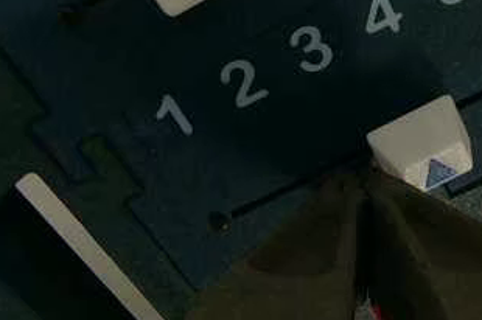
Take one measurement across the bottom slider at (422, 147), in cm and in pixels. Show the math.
True size ≈ 1.6 cm
Opposite edges: (405, 113), (442, 185)
Size in pixels = √((442 − 405)² + (185 − 113)²) = 81 px
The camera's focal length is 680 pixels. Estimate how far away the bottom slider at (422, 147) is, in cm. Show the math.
Depth = focal length × true size / size in pixels = 680 × 1.6 / 81 = 13.4 cm
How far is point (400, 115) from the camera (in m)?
0.14
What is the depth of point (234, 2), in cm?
12.3
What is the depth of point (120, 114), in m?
0.13
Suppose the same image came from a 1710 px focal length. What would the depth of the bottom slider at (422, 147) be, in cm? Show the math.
Depth = focal length × true size / size in pixels = 1710 × 1.6 / 81 = 33.8 cm
